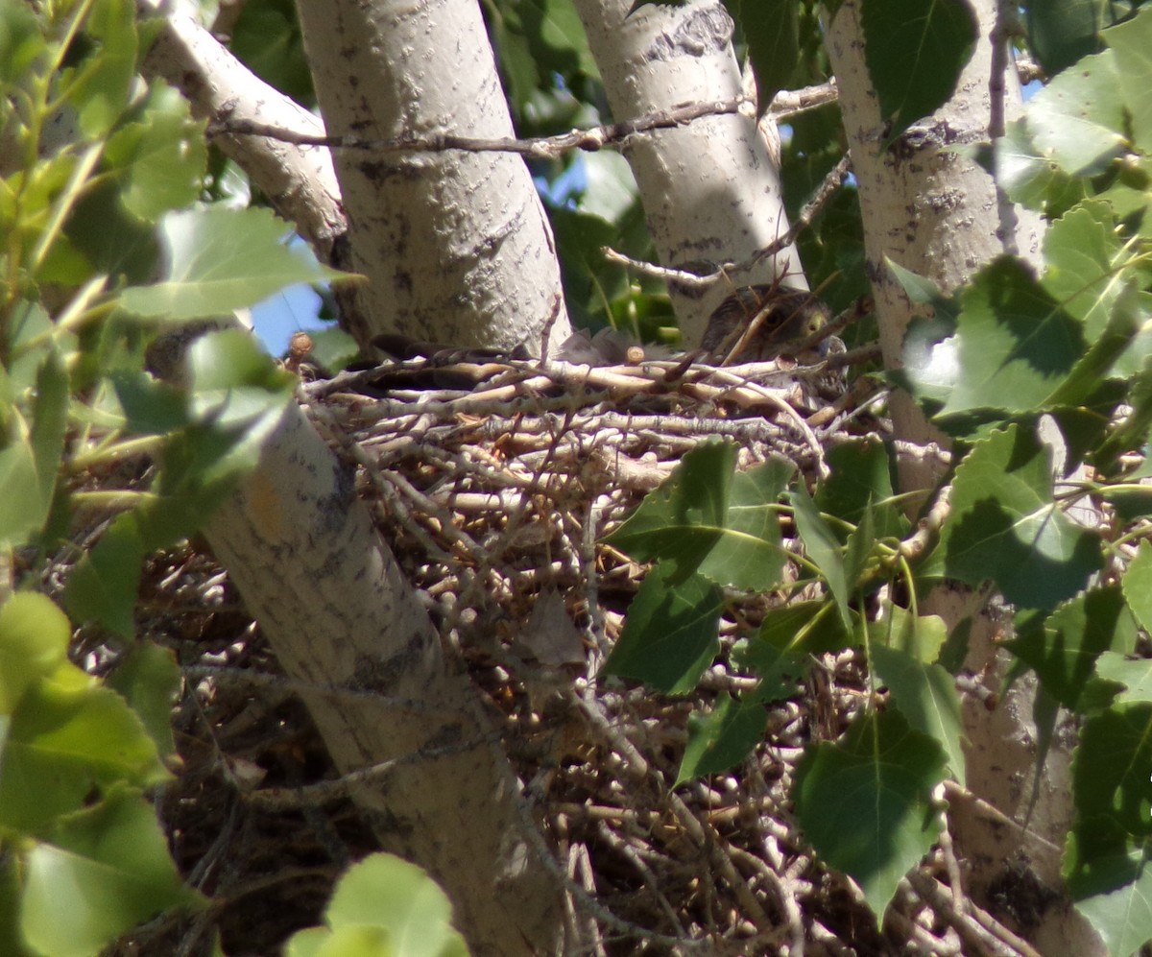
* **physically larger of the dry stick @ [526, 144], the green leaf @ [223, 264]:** the dry stick
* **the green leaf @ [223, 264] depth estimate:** 77.9 centimetres
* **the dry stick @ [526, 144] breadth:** 1.3 centimetres
